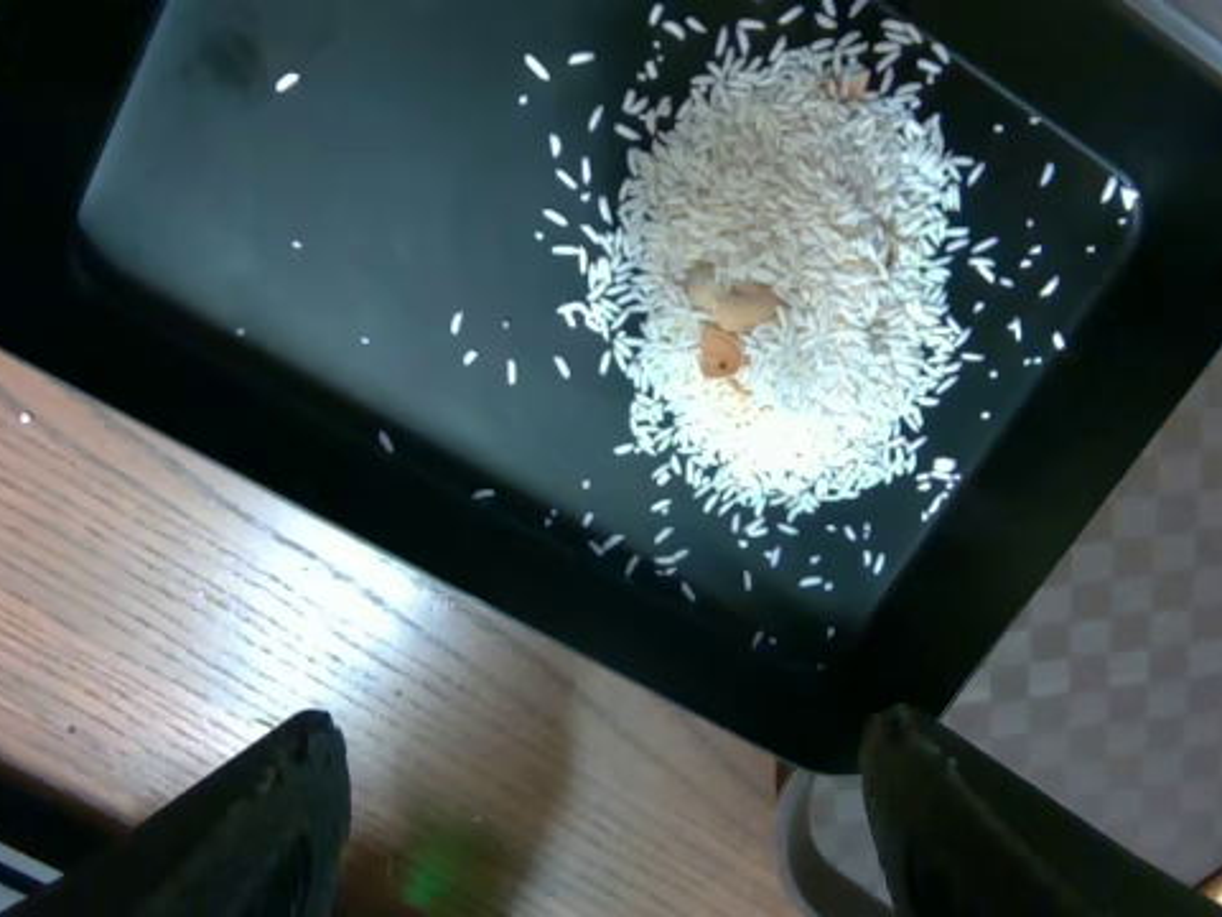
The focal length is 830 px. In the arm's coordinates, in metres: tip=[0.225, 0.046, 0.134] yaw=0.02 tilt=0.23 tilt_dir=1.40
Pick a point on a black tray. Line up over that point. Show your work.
Black tray: at (126, 268)
Where the gripper would land: (574, 462)
Error right in the picture ≈ -0.119 m
Error up in the picture ≈ 0.052 m
Picture right, in the arm's axes = (cos(yaw), sin(yaw)) = (cos(0.02), sin(0.02)) = (1.000, 0.020)
Picture up, in the arm's axes = (-sin(yaw), cos(yaw)) = (-0.020, 1.000)
Move = error right * picture right + error up * picture up = -0.119 * (1.000, 0.020) + 0.052 * (-0.020, 1.000) = (-0.120, 0.050) m
New position = tip + move = (0.225, 0.046) + (-0.120, 0.050) = (0.105, 0.096) m
Distance to move = sqrt((-0.120)^2 + 0.050^2) = 0.130 m
Lined up before the move (within 0.02 m)? 0.130 >= 0.02, so no
